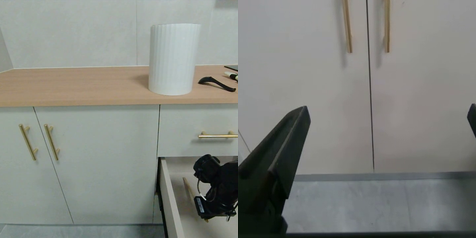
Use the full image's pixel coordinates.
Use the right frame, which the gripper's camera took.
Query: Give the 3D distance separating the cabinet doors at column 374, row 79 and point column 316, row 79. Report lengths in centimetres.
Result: 14.5 centimetres
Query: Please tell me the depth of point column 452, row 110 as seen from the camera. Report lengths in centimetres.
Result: 57.6 centimetres
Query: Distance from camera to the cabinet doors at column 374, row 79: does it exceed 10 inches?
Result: Yes
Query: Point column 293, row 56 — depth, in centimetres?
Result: 51.3 centimetres
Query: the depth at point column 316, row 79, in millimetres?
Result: 545 millimetres
